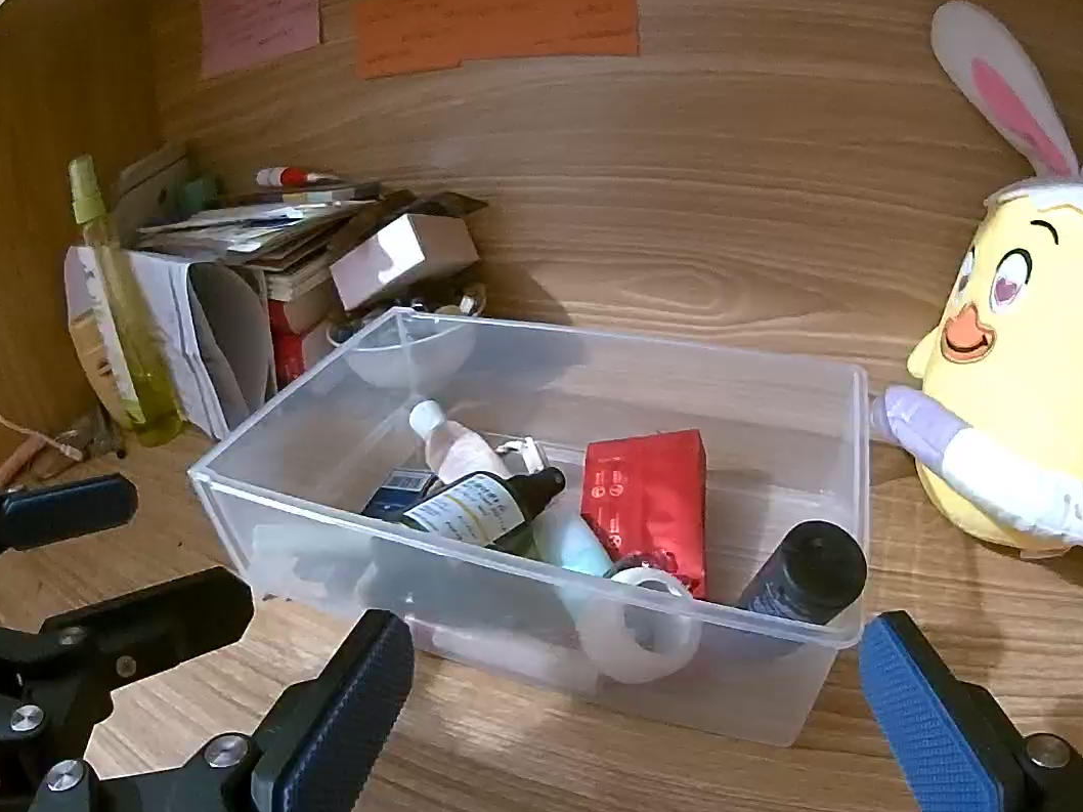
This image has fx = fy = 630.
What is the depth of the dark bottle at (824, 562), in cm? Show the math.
Physical span ≈ 3.0 cm
Edges: (782, 617), (848, 532)
Span in pixels = sqrt((848 - 782)^2 + (617 - 532)^2) = 108 px
Depth = focal length * physical span / span in pixels = 630 * 3.0 / 108 = 17.5 cm
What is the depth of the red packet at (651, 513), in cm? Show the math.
Physical span ≈ 5.4 cm
Edges: (583, 514), (704, 513)
Span in pixels = sqrt((704 - 583)^2 + (514 - 513)^2) = 121 px
Depth = focal length * physical span / span in pixels = 630 * 5.4 / 121 = 28.1 cm
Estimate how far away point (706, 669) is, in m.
0.187
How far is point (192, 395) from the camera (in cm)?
36.4
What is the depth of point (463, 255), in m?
0.402
